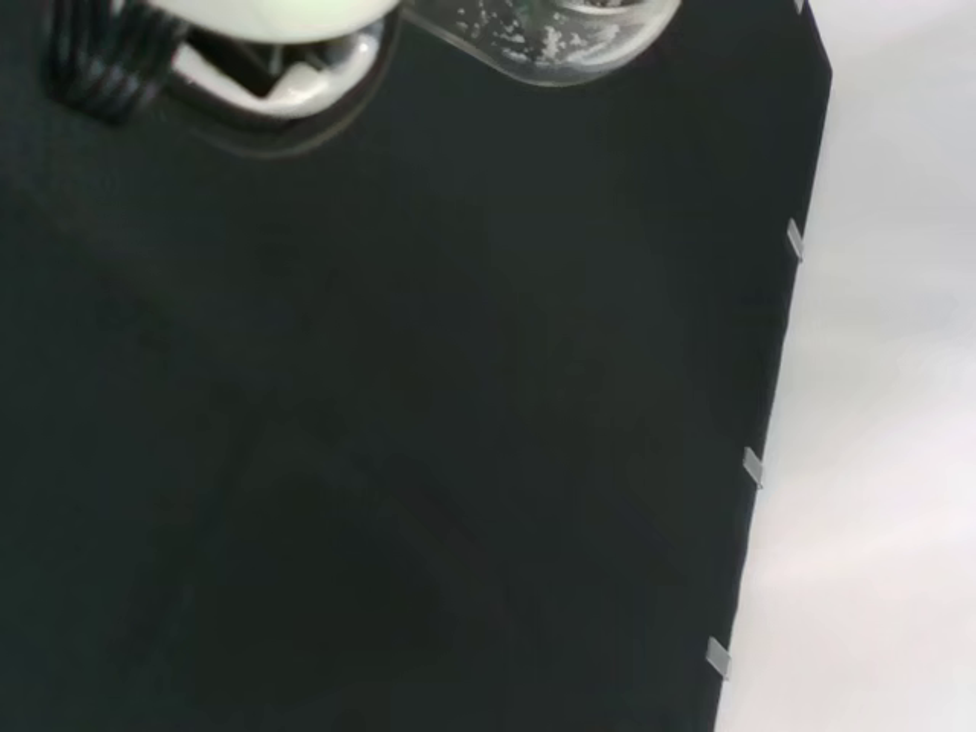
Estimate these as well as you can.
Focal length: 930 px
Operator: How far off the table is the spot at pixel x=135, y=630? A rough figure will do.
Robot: Its height is 0.00 meters.
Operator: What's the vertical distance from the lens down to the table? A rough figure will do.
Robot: The camera is at 0.30 meters.
